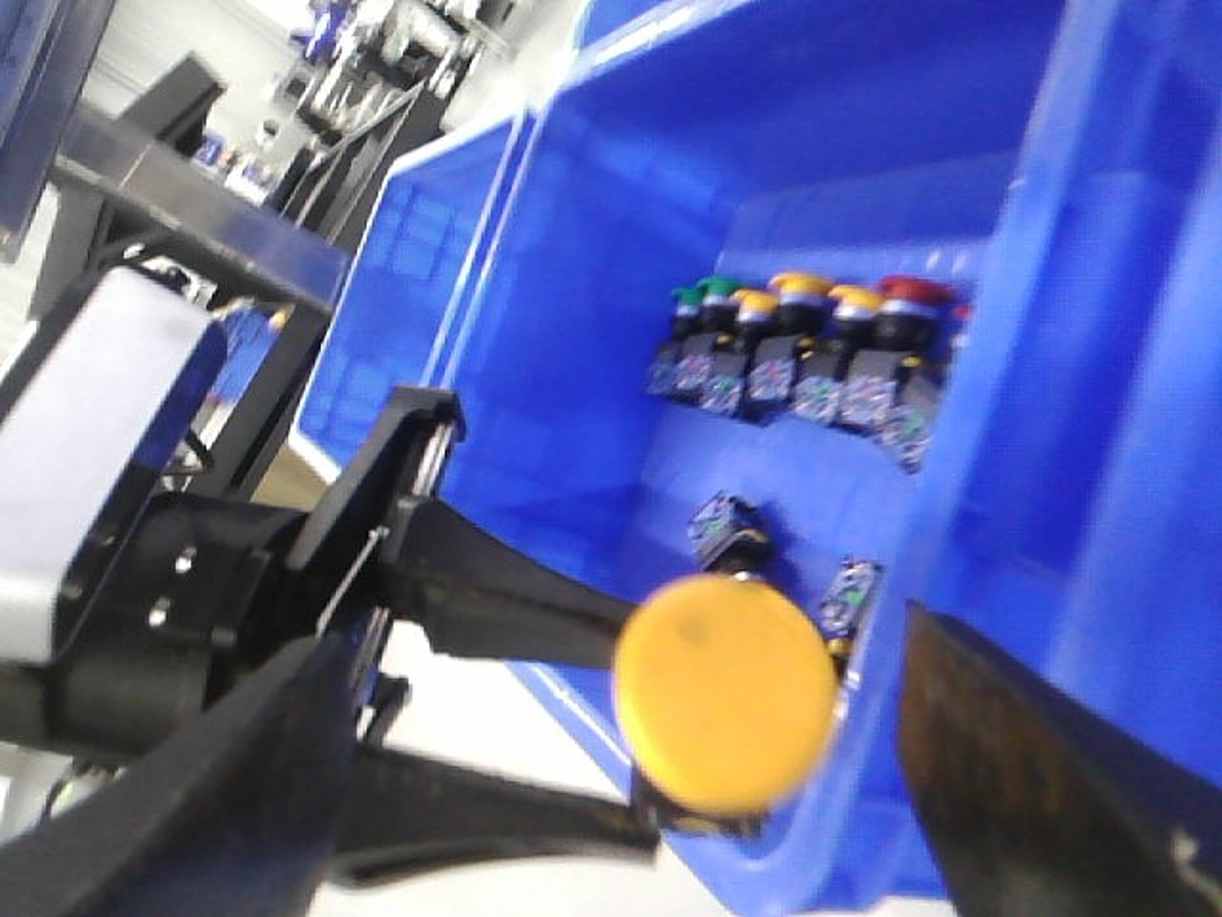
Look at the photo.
the yellow mushroom button located at column 722, row 667_width (centimeters): 3.6
farther one between the blue crate located at column 850, row 123 and the yellow mushroom button located at column 722, row 667: blue crate
